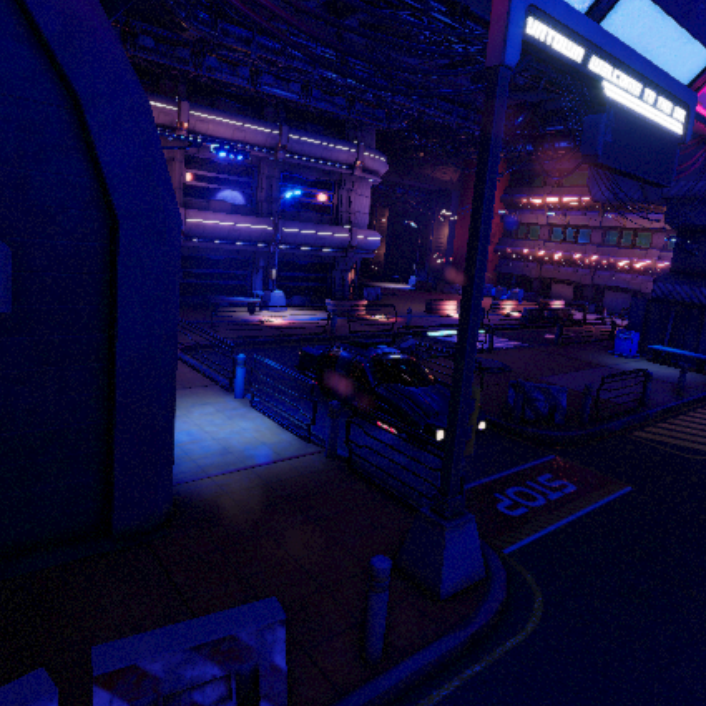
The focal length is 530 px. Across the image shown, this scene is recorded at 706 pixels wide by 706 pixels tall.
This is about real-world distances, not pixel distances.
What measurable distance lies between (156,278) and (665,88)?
8.11 meters

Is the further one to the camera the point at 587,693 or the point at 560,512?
the point at 560,512

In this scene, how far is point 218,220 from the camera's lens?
25.7 m

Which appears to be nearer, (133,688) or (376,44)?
(133,688)

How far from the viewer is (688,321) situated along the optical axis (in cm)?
2215

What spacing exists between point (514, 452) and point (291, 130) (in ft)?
70.2

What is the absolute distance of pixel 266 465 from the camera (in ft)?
32.4

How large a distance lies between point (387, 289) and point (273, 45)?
92.4ft

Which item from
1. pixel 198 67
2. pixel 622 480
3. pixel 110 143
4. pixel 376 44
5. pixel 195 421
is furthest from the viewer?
pixel 198 67

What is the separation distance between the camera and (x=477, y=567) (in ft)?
22.6

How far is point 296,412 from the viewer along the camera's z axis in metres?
13.4

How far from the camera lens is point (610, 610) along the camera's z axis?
6.73 m

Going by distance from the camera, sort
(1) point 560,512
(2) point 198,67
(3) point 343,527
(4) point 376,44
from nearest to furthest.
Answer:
(3) point 343,527
(1) point 560,512
(4) point 376,44
(2) point 198,67

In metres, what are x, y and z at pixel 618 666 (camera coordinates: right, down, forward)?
(2.97, 3.46, 5.83)

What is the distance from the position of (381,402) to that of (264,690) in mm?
7241

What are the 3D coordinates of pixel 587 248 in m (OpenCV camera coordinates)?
(19.24, -8.61, 41.27)

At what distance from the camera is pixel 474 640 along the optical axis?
6067 mm

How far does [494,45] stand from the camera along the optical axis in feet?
18.5

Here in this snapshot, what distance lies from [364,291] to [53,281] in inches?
1178

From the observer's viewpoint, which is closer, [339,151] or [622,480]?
[622,480]

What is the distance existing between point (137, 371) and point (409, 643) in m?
4.55

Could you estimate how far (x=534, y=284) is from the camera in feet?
152

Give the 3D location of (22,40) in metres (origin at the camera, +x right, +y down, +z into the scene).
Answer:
(-3.48, -3.34, 5.85)
